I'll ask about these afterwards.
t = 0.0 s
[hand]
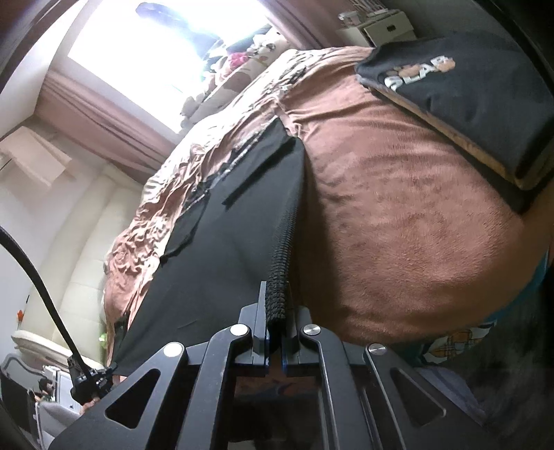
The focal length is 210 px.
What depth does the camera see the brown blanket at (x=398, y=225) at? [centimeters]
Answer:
18.9
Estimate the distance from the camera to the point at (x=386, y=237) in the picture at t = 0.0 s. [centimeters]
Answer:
19.3
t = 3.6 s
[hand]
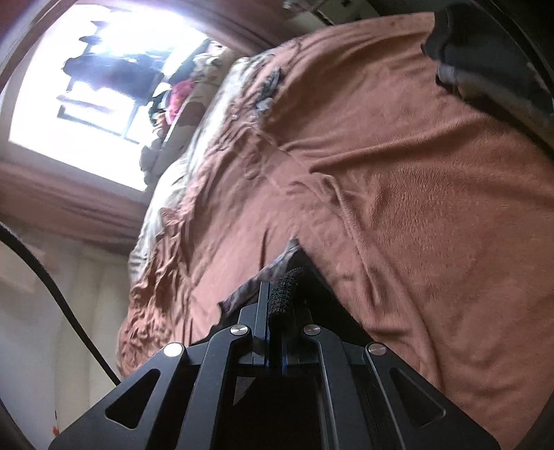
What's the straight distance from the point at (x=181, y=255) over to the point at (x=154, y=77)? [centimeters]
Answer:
156.2
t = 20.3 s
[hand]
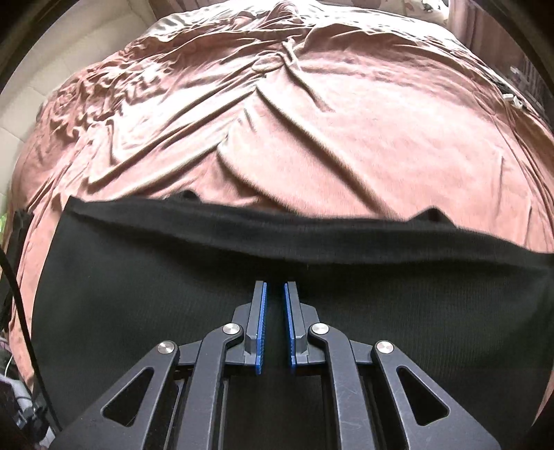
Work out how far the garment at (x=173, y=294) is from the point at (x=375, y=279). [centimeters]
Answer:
12.3
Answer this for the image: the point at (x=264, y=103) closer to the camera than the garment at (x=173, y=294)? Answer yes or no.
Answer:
no
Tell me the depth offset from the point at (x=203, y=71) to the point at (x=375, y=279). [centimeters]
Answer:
-12.4
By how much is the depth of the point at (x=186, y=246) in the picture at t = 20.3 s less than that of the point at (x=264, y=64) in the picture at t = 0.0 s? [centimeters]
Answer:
119.9
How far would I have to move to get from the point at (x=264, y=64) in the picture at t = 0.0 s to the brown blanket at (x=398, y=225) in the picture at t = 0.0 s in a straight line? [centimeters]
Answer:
173.0
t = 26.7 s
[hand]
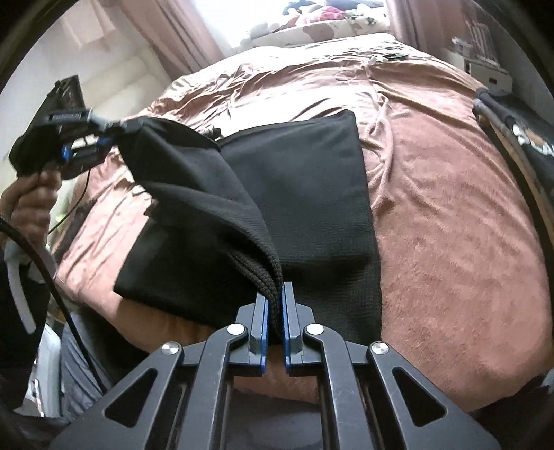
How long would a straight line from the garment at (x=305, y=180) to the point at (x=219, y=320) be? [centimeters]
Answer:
16.2
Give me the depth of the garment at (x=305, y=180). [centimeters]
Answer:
22.9
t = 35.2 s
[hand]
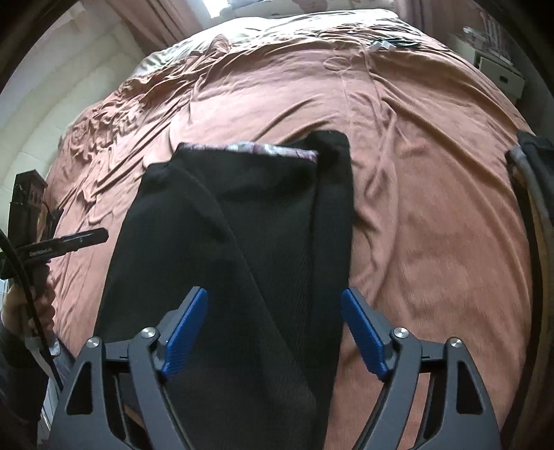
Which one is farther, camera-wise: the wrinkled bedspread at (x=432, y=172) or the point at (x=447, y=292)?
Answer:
wrinkled bedspread at (x=432, y=172)
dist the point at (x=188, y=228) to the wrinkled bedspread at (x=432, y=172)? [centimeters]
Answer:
23.9
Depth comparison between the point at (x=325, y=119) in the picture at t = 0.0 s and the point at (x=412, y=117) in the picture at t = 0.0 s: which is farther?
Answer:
point at (x=325, y=119) in the picture at t = 0.0 s
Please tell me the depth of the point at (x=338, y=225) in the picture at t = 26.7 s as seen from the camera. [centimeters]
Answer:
18.5
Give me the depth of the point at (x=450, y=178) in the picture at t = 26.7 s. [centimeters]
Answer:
18.2
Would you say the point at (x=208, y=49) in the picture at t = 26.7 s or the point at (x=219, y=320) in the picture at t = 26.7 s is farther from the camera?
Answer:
point at (x=208, y=49) in the picture at t = 26.7 s
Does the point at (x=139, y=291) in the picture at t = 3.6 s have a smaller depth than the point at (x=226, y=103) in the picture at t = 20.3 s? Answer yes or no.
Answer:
no
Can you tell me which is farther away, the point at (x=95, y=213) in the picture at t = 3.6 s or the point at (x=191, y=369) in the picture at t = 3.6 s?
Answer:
point at (x=95, y=213) in the picture at t = 3.6 s
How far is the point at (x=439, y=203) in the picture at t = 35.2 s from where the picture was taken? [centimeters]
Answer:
15.2
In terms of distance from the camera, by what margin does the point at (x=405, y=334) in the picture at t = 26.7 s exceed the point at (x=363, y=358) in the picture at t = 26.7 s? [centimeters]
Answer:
5.8
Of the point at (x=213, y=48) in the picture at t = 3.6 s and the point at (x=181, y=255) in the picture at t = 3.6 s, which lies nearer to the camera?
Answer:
point at (x=181, y=255) in the picture at t = 3.6 s
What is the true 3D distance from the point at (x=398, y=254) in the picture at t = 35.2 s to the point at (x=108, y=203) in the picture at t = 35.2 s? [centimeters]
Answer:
44.3
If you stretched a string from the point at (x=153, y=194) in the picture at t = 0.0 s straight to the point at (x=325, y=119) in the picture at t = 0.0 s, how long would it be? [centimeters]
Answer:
124.6
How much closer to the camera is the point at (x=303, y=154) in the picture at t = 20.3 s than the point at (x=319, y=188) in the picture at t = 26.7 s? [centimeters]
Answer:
6.4
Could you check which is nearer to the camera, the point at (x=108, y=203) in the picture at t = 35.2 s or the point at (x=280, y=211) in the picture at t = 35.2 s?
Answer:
point at (x=280, y=211) in the picture at t = 35.2 s
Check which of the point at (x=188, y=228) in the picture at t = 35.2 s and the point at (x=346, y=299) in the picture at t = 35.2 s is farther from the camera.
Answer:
point at (x=188, y=228) in the picture at t = 35.2 s
